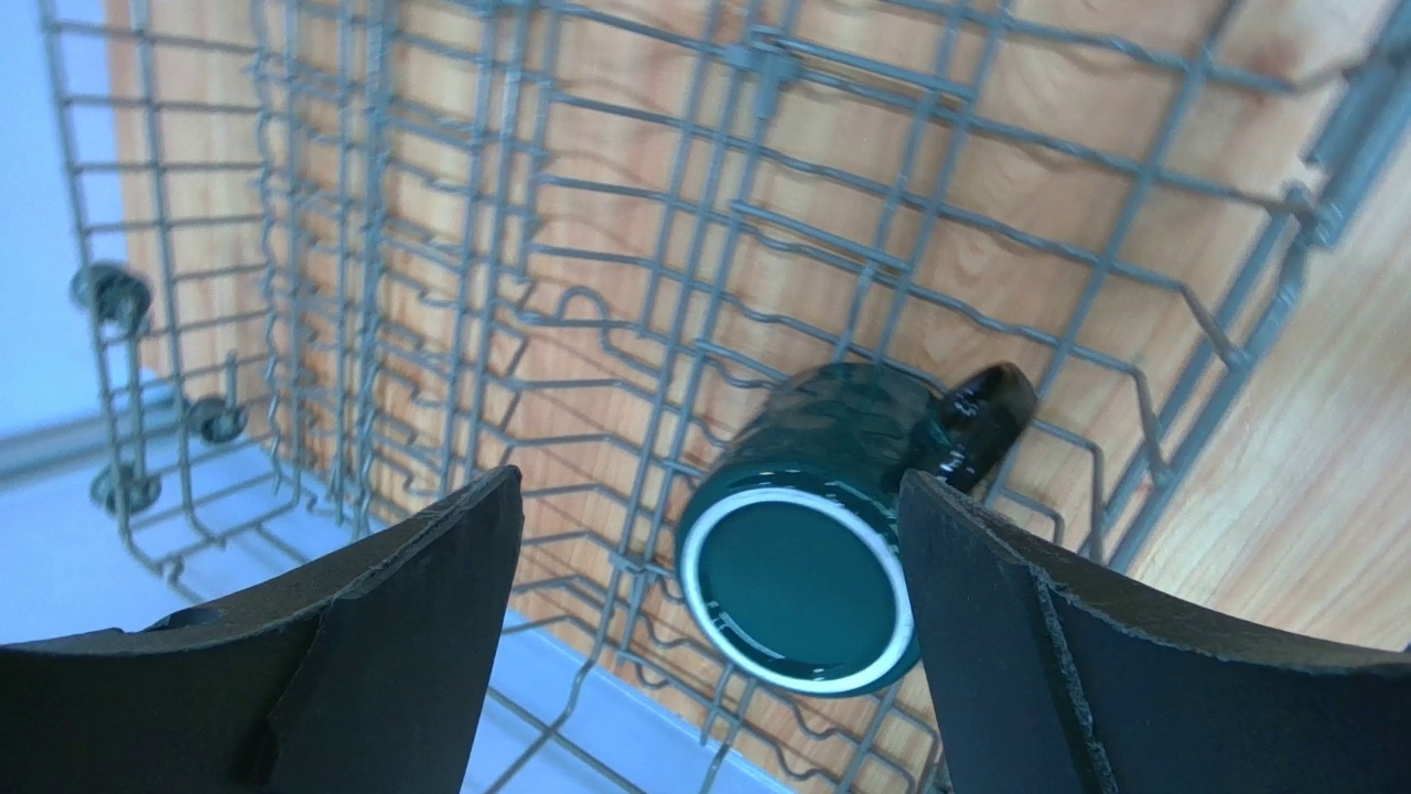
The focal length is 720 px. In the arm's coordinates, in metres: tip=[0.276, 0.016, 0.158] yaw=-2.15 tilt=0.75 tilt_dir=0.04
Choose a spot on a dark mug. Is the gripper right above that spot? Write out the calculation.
Dark mug: at (786, 530)
Spot straight below the gripper: (879, 373)
Error right in the picture ≈ -0.004 m
Error up in the picture ≈ -0.032 m
Picture right, in the arm's axes = (cos(yaw), sin(yaw)) = (cos(-2.15), sin(-2.15)) = (-0.547, -0.837)
Picture up, in the arm's axes = (-sin(yaw), cos(yaw)) = (0.837, -0.547)
Move = error right × picture right + error up × picture up = -0.004 × (-0.547, -0.837) + (-0.032) × (0.837, -0.547) = (-0.025, 0.021) m
New position = tip + move = (0.276, 0.016) + (-0.025, 0.021) = (0.251, 0.037) m
Length of the move = √((-0.025)² + 0.021²) = 0.033 m
Lined up (within 0.02 m)? 0.033 ≥ 0.02, so no
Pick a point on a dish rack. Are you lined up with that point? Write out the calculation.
Dish rack: at (512, 222)
Spot straight below the gripper: (879, 373)
Error right in the picture ≈ -0.184 m
Error up in the picture ≈ 0.046 m
Picture right, in the arm's axes = (cos(yaw), sin(yaw)) = (cos(-2.15), sin(-2.15)) = (-0.547, -0.837)
Picture up, in the arm's axes = (-sin(yaw), cos(yaw)) = (0.837, -0.547)
Move = error right × picture right + error up × picture up = -0.184 × (-0.547, -0.837) + 0.046 × (0.837, -0.547) = (0.139, 0.129) m
New position = tip + move = (0.276, 0.016) + (0.139, 0.129) = (0.415, 0.145) m
Length of the move = √(0.139² + 0.129²) = 0.190 m
Lined up (within 0.02 m)? 0.190 ≥ 0.02, so no
